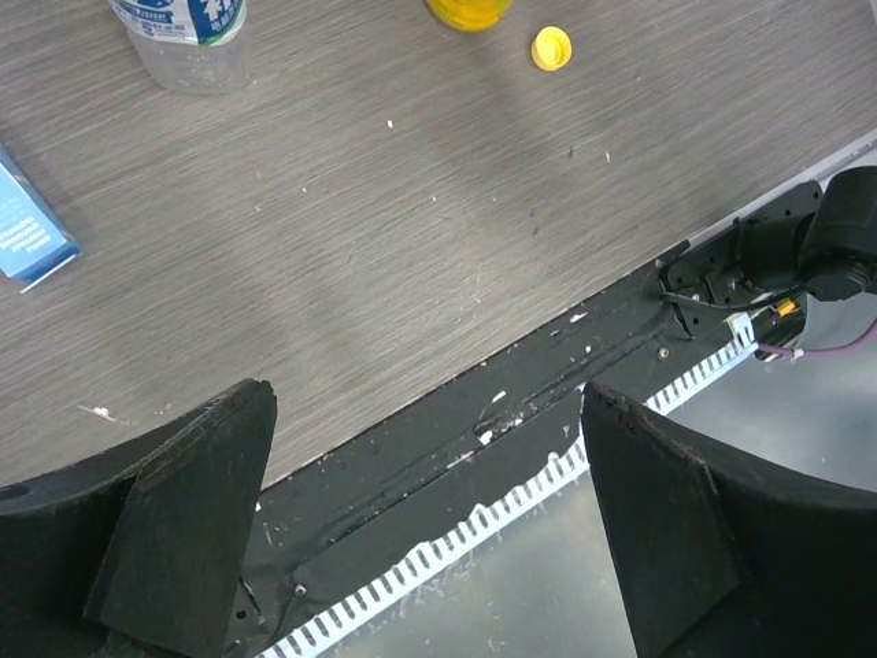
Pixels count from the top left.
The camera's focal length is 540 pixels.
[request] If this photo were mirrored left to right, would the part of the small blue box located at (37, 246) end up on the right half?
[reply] yes
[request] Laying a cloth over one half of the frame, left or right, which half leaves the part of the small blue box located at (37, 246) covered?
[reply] left
